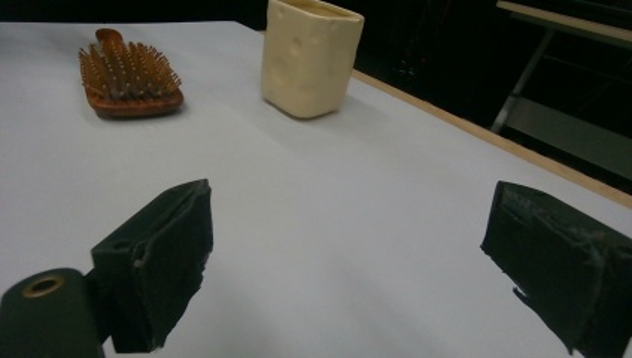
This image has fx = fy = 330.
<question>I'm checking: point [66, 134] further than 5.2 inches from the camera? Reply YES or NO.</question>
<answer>YES</answer>
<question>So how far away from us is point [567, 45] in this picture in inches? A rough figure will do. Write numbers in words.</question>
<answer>Fifty-three inches</answer>
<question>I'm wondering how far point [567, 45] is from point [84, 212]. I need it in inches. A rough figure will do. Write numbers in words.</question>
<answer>Seventy inches</answer>
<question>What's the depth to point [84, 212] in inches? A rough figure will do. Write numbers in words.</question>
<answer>Eight inches</answer>
